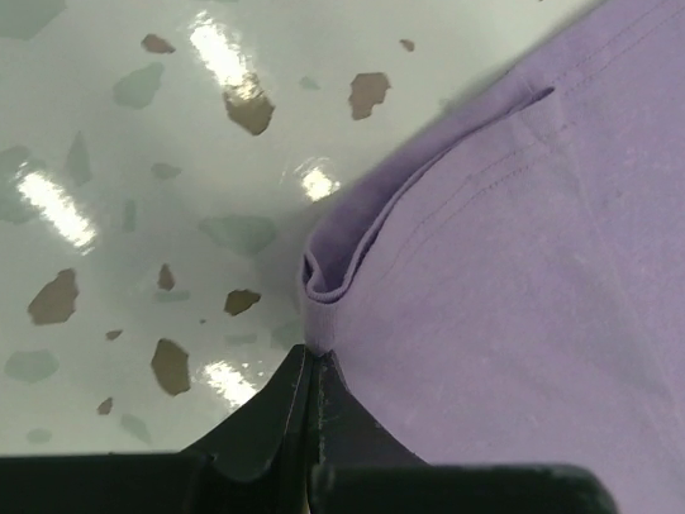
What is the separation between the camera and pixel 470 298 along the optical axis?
179 mm

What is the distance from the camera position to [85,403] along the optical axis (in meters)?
0.16

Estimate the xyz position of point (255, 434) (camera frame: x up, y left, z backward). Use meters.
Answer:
(-0.030, 0.015, -0.082)

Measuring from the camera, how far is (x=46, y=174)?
147mm

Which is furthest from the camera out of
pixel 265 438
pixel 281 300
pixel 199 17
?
pixel 281 300

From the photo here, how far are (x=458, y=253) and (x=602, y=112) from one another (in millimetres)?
74

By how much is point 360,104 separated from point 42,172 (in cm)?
10.0

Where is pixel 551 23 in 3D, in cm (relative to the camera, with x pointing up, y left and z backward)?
(8.1, -7.3, -17.3)

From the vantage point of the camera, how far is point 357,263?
16.0cm

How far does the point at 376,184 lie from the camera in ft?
0.55

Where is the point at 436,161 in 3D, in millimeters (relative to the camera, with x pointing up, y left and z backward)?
(32, -32, -168)

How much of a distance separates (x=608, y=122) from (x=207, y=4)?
0.470 feet

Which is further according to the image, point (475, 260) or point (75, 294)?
point (475, 260)

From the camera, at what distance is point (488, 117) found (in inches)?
6.72

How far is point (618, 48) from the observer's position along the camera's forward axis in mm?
177

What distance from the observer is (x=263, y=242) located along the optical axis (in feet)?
0.55

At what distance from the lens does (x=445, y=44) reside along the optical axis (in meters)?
0.17

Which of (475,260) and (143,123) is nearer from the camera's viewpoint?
(143,123)

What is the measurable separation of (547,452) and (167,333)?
16.0 cm

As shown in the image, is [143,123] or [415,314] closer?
[143,123]

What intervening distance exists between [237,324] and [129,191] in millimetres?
55

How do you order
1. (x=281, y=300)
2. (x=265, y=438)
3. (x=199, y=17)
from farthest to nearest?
(x=281, y=300) > (x=199, y=17) > (x=265, y=438)

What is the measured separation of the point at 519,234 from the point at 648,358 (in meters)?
0.09
